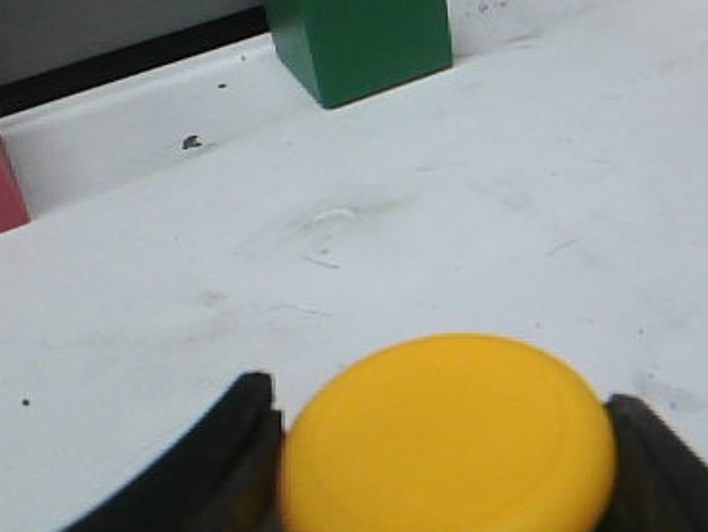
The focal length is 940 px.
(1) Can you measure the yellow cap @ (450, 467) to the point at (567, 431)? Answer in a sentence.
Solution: The distance of the yellow cap @ (450, 467) from the point at (567, 431) is about 14 millimeters.
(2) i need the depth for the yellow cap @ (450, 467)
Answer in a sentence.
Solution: The yellow cap @ (450, 467) has a depth from the camera of 99 millimeters.
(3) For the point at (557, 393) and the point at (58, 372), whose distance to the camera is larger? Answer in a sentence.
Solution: Between the point at (557, 393) and the point at (58, 372), the more distant from the lens is the point at (58, 372).
